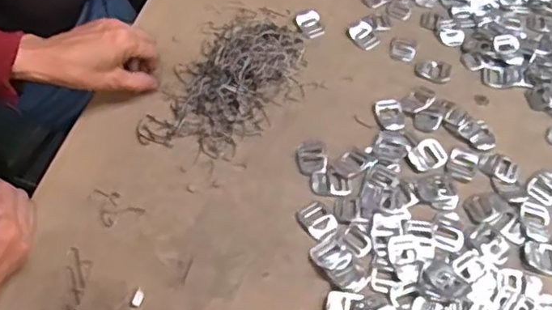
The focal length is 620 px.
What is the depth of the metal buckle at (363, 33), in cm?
74.4
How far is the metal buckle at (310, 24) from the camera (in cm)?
75.2
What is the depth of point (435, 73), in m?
0.706
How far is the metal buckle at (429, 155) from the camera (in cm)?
63.0
